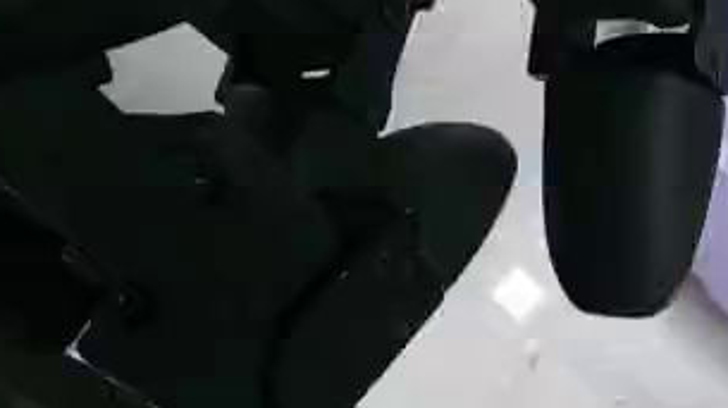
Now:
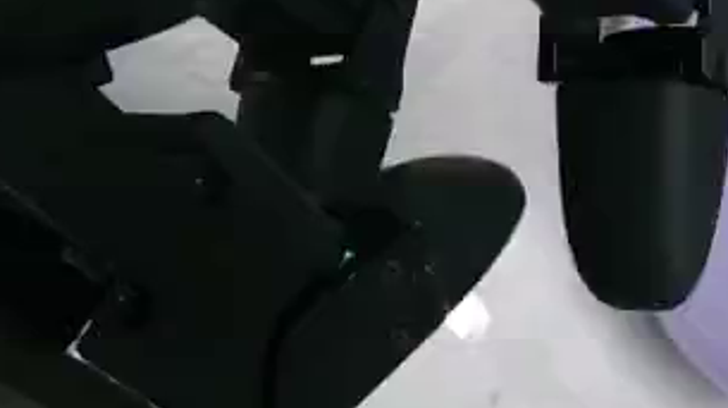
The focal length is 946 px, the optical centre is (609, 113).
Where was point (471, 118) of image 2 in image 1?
[500, 76]
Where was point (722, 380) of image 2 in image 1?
out of view
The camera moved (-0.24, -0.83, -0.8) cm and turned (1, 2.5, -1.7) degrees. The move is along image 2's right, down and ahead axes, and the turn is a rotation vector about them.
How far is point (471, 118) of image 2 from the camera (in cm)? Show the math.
Same point in image 1: (500, 76)
Lens distortion: small
Corrected for the turn = (500, 76) rotated by (-1, -2.5, 1.7) degrees = (459, 89)
Shift in y = 89 - 118 = -29 px
Pixels from centre = 89 - 113 = -24 px
Depth = (focal length × move down - pixels from centre × move ahead) / shift = (946 × (-0.83) - (-24) × (-0.8)) / (-29) = (-785.18 - 19.2) / (-29) = -804.38 / (-29) = 27.7 cm
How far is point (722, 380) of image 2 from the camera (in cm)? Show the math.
Same point in image 1: out of view, so can't triangulate
Depth ≈ 30.1 cm
